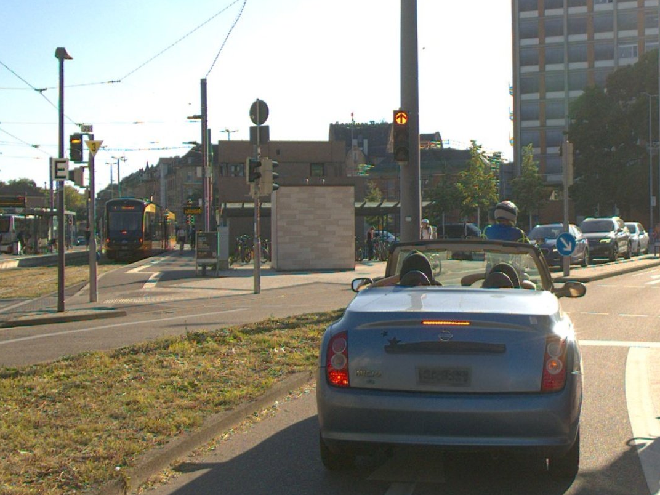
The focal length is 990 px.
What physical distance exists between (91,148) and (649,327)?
12.9m

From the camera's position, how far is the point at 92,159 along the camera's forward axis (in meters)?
22.0

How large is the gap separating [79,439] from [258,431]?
1358 millimetres

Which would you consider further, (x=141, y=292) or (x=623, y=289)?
(x=141, y=292)

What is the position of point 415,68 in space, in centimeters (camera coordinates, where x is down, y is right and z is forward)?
(-283, 141, 1638)

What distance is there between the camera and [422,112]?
1659cm

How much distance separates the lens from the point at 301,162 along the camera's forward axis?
239 feet

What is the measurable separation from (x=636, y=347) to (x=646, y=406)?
13.9 ft

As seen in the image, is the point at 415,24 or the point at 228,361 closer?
the point at 228,361

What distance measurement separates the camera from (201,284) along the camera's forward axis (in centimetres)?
2751

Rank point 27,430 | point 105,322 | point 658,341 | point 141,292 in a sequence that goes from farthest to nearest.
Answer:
1. point 141,292
2. point 105,322
3. point 658,341
4. point 27,430

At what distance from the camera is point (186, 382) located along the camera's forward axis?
29.2ft

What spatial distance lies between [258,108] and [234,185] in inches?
1514

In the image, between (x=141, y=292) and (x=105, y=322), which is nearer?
(x=105, y=322)

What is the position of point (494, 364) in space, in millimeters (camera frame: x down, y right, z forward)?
(646, 948, 5712)

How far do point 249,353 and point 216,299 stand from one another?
473 inches

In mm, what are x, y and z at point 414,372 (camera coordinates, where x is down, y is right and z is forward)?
(692, 485, 5760)

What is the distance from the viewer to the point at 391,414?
5726 millimetres

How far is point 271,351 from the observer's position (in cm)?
1091

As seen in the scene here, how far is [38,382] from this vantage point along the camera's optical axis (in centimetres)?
881

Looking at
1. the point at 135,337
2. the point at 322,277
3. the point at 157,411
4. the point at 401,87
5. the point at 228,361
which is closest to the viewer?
the point at 157,411

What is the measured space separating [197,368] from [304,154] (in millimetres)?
63254

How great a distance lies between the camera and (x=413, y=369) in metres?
5.77
